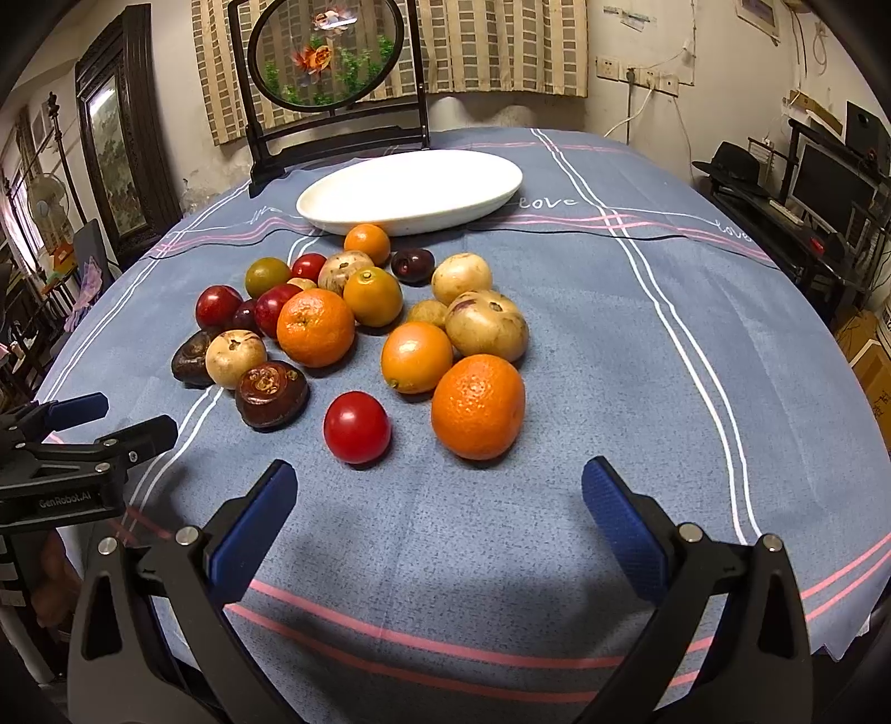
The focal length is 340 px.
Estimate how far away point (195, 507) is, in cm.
13.2
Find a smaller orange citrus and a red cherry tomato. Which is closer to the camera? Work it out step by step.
Smaller orange citrus: pixel (416, 357), depth ~ 16.2 cm
Red cherry tomato: pixel (357, 426), depth ~ 14.1 cm
Compare the depths: 14.1 < 16.2
Closer to the camera: red cherry tomato
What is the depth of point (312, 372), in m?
0.196
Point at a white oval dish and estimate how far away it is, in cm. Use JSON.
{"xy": [410, 190], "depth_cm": 38.7}
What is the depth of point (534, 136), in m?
0.554
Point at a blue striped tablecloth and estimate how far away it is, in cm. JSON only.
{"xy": [613, 390], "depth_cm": 16.5}
